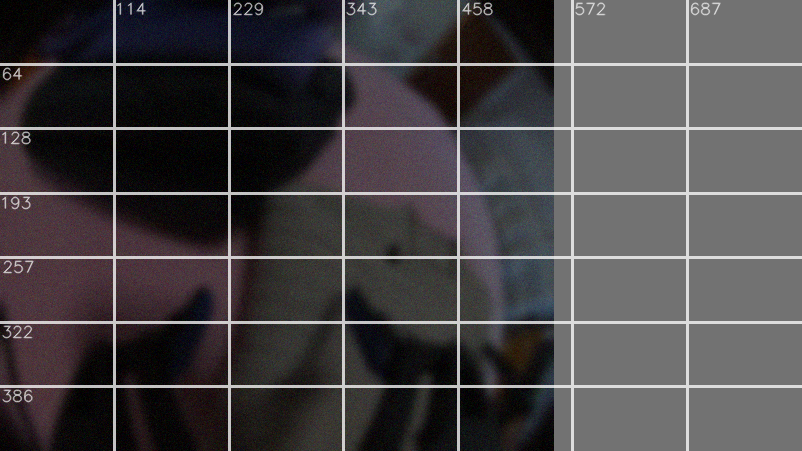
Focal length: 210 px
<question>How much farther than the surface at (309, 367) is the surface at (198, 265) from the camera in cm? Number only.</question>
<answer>2.3</answer>
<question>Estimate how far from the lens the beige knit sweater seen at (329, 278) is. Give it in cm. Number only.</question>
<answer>14.4</answer>
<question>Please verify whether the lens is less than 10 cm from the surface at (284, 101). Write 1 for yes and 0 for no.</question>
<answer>1</answer>
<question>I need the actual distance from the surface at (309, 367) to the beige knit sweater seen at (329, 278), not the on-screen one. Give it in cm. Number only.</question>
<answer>6.3</answer>
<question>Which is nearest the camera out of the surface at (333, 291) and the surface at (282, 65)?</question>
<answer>surface at (282, 65)</answer>
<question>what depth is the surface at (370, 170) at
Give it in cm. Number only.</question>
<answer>23.4</answer>
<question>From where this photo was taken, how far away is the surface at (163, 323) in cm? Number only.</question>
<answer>11.5</answer>
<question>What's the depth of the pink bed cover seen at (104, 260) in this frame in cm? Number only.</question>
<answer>11.4</answer>
